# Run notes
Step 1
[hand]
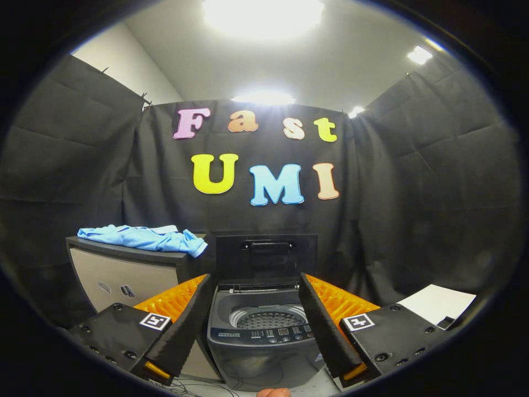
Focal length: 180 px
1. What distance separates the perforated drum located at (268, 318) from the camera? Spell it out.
Twenty inches
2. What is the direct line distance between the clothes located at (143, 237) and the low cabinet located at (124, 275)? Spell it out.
Five inches
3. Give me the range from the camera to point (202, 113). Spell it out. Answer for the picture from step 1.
Forty-eight inches
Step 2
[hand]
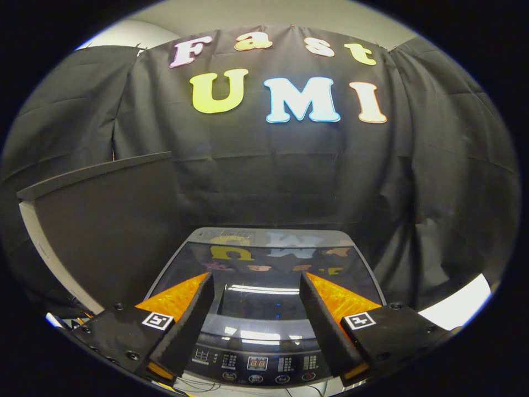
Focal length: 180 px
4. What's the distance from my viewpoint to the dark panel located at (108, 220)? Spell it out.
Seven inches
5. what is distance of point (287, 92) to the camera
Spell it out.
Twenty-nine inches
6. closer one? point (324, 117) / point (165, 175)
Point (165, 175)
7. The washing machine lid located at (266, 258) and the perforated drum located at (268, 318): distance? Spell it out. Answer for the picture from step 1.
Ten inches
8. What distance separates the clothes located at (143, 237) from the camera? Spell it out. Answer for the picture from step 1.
Thirteen inches
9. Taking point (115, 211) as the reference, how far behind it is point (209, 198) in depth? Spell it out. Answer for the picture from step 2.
Twenty-eight inches
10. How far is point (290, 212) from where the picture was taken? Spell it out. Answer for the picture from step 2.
Thirty-five inches
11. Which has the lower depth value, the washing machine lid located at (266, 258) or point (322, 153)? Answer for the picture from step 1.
The washing machine lid located at (266, 258)
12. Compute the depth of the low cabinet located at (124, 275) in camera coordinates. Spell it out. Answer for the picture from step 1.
Eleven inches
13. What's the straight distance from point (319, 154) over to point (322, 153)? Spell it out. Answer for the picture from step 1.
One inch
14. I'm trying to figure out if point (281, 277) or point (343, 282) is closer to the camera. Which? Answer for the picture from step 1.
Point (281, 277)
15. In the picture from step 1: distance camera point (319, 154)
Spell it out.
Forty-nine inches
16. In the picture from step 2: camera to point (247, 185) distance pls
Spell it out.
Thirty-five inches
